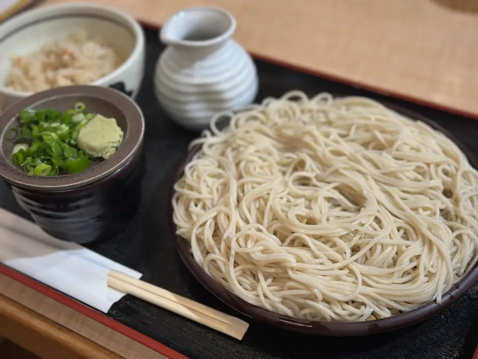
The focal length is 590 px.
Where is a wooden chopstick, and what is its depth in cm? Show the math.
Position in the image: (178, 305)
Endpoints: (108, 276), (246, 331)
Apparent size = √((246 − 108)² + (331 − 276)²) = 149 px
Physical size ≈ 9.0 cm
Distance = focal length × physical size / apparent size = 590 × 9.0 / 149 = 35.6 cm
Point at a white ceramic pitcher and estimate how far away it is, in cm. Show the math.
Position in the image: (203, 67)
Endpoints: (201, 6), (204, 127)
Apparent size = √((204 − 201)² + (127 − 6)²) = 121 px
Physical size ≈ 8.8 cm
Distance = focal length × physical size / apparent size = 590 × 8.8 / 121 = 42.9 cm
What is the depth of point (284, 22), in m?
0.540
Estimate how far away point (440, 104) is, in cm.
44.7
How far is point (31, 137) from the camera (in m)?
0.372
